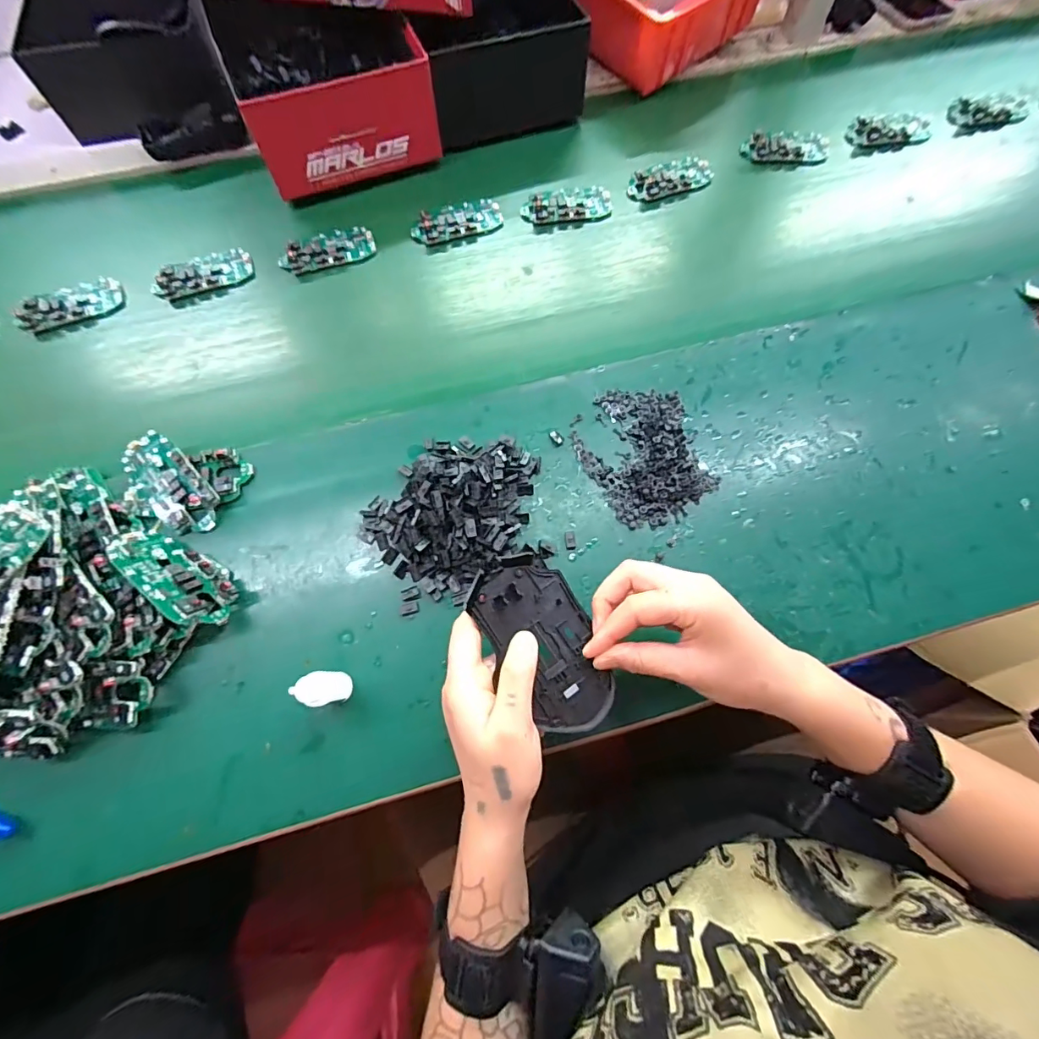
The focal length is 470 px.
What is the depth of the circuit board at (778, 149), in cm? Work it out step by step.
Opposite edges: (739, 147), (827, 152)
True span ≈ 10.2 cm
Apparent span = √((827 − 739)² + (152 − 147)²) = 88 px
Depth = focal length × true span / apparent span = 470 × 10.2 / 88 = 54.5 cm
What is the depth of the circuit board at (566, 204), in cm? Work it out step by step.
Opposite edges: (520, 212), (612, 205)
True span ≈ 10.2 cm
Apparent span = √((612 − 520)² + (212 − 205)²) = 92 px
Depth = focal length × true span / apparent span = 470 × 10.2 / 92 = 52.1 cm
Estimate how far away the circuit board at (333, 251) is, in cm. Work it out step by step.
Opposite edges: (278, 262), (375, 240)
True span ≈ 10.5 cm
Apparent span = √((375 − 278)² + (262 − 240)²) = 99 px
Depth = focal length × true span / apparent span = 470 × 10.5 / 99 = 49.8 cm
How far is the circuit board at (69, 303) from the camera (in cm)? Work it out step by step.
Opposite edges: (16, 322), (124, 292)
True span ≈ 11.2 cm
Apparent span = √((124 − 16)² + (322 − 292)²) = 112 px
Depth = focal length × true span / apparent span = 470 × 11.2 / 112 = 47.0 cm
